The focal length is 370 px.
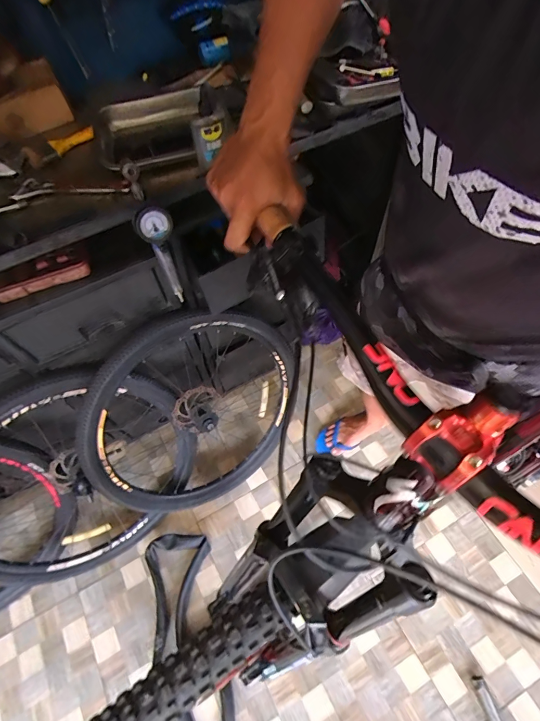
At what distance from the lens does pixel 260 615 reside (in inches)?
19.63

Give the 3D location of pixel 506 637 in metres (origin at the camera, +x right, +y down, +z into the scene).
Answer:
(0.658, 0.771, 1.050)

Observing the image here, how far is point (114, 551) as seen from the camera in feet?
3.711

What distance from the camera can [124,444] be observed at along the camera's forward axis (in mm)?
1290

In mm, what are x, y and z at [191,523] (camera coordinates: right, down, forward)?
(-258, 535, 1221)

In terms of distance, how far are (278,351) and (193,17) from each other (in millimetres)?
790

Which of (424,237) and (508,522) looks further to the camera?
(424,237)

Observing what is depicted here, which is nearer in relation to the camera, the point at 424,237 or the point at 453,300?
the point at 424,237

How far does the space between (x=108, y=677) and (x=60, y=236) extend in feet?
3.853

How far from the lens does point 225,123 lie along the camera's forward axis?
624mm

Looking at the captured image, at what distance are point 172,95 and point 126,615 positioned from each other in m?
1.371

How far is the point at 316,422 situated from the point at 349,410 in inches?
5.04

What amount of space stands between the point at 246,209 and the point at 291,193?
0.053 m

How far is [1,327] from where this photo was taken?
699mm

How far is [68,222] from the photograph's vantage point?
0.650 m

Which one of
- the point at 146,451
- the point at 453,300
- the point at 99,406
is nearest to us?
the point at 453,300

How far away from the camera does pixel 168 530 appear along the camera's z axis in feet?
3.933

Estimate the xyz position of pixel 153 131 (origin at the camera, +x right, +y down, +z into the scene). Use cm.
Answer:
(-23.9, -46.6, 75.2)

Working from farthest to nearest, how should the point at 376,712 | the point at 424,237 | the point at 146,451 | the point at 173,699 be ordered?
the point at 146,451, the point at 376,712, the point at 173,699, the point at 424,237

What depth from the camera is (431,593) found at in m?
0.390

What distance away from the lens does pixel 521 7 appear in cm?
15.0

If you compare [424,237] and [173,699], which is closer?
[424,237]

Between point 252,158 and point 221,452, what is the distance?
107.3 cm
